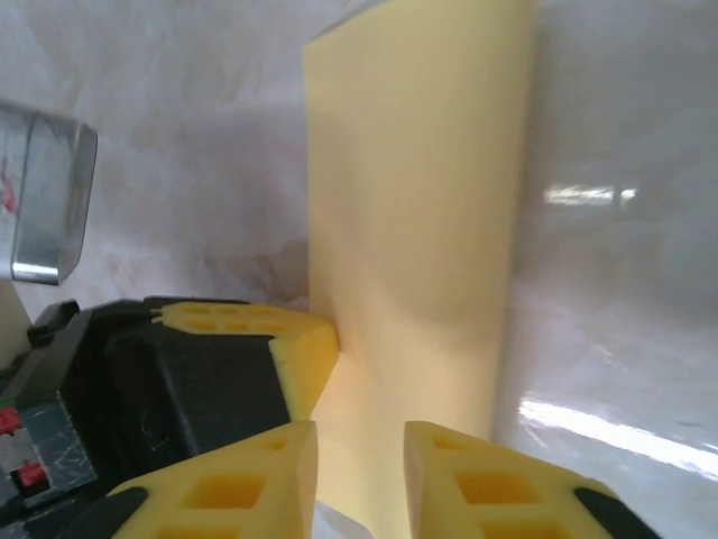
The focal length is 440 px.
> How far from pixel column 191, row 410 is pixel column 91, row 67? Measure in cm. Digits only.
20.6
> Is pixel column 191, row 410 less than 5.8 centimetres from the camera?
no
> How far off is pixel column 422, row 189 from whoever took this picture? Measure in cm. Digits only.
14.0
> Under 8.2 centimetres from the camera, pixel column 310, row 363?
no
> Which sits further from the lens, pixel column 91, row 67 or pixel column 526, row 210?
pixel column 91, row 67
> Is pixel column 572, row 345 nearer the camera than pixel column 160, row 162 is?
yes
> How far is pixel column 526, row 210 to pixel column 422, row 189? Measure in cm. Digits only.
3.3
